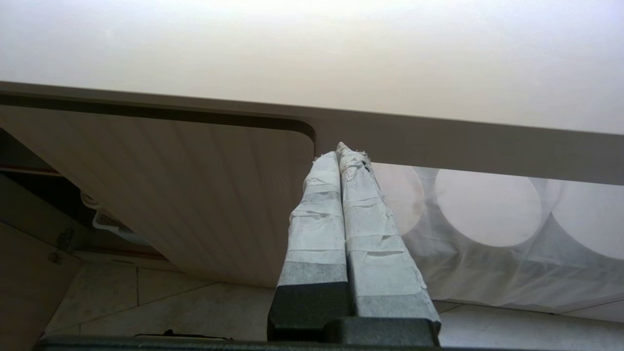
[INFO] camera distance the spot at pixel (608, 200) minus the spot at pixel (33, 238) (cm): -18.3
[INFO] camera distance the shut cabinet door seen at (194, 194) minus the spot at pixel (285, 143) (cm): 13.7
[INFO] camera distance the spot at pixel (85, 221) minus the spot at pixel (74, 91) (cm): 75.5
